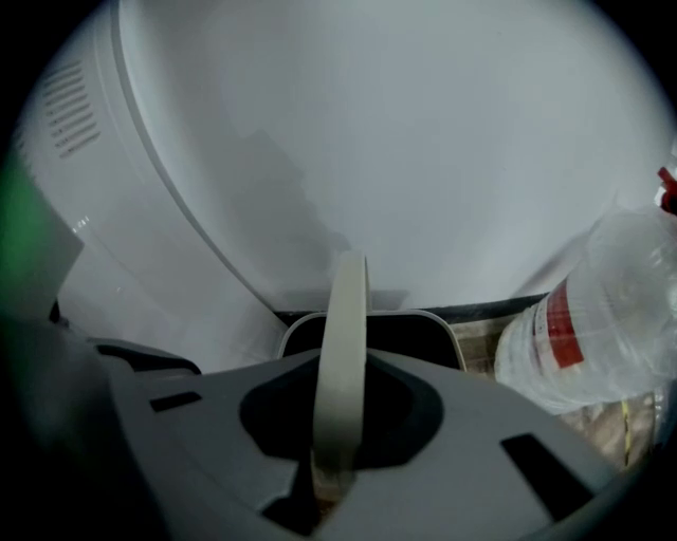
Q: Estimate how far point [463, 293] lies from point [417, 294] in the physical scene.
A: 103 mm.
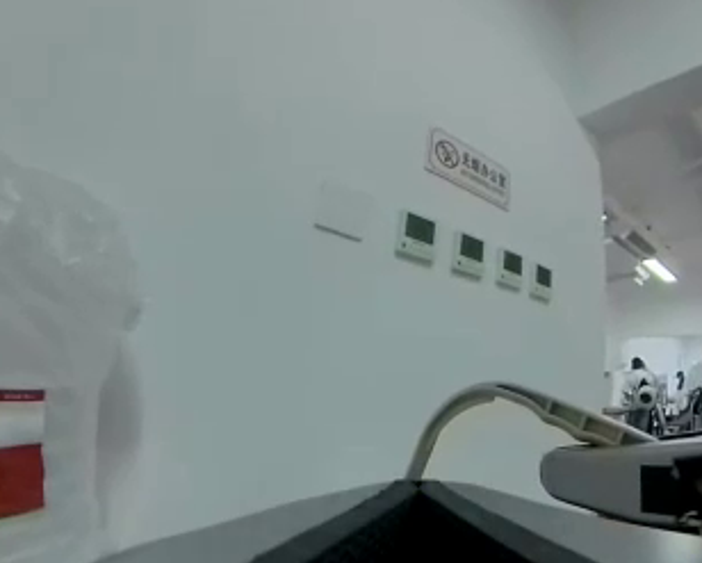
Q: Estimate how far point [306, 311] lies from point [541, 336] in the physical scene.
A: 601 mm.
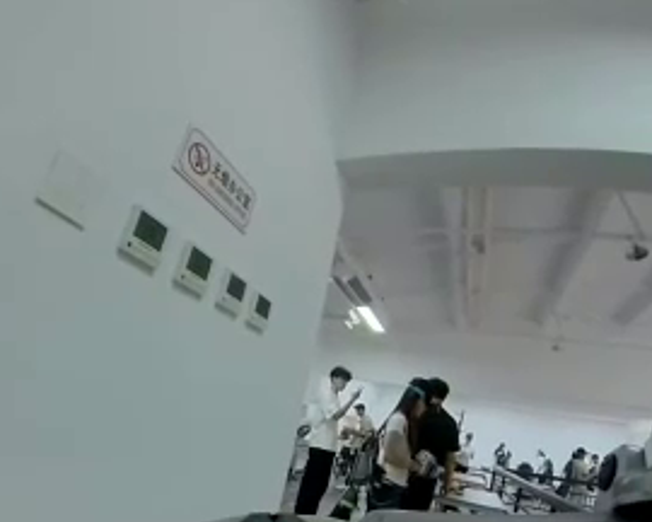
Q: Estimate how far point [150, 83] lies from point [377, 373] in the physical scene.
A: 5294 mm.
